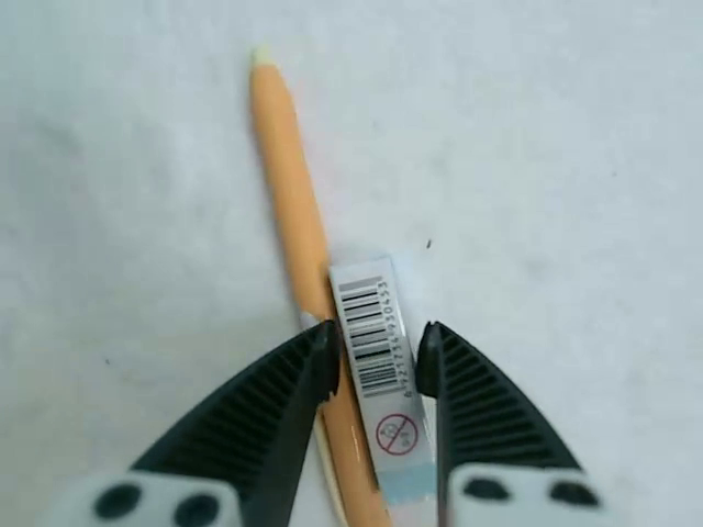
How far is the surface at (56, 242) from the labelled pen at (288, 187)? (in inches)
3.0 inches
Report the depth value at the surface at (445, 69). (in inches)
5.9 inches
So how far away from us is the labelled pen at (288, 187) in this picture? (in inches)
5.8 inches
Between the surface at (677, 139) and the surface at (133, 246), what's the distance? (in inches)
6.7 inches
the surface at (677, 139) further than 3 inches from cam
Reply YES or NO.
YES
Given the surface at (299, 383) and the surface at (133, 246), return the one closer to the camera.
the surface at (299, 383)
How far from the camera would you say the surface at (149, 96) is? (in inches)
6.0 inches
Compare the surface at (56, 242) with the surface at (511, 445): which one is closer to the camera?
the surface at (511, 445)
